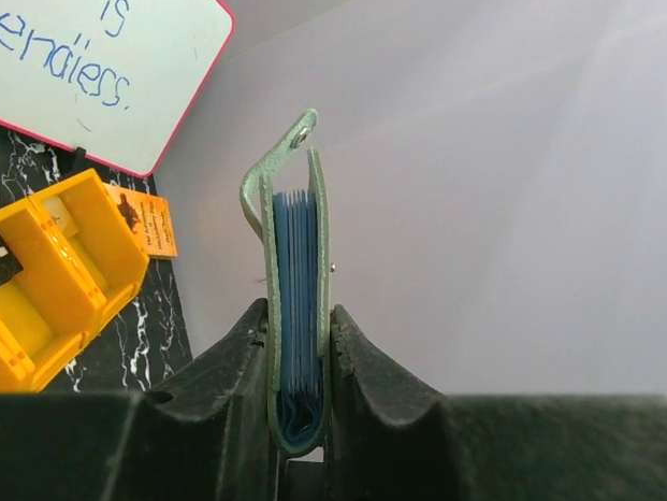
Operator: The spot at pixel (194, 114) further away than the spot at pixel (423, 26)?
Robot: yes
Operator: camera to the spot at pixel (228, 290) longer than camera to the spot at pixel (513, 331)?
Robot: yes
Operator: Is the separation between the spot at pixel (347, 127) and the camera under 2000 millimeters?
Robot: yes
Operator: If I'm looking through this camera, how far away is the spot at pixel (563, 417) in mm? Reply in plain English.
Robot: It's roughly 33 millimeters from the lens.
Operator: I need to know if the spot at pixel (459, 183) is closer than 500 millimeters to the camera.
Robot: no
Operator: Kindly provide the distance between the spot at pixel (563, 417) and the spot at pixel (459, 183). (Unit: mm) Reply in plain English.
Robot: Around 683 millimeters, point to point.
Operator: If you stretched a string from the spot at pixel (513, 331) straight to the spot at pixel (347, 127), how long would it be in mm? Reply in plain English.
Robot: My estimate is 398 millimeters.
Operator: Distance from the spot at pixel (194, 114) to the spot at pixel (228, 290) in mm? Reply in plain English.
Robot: Close to 338 millimeters.
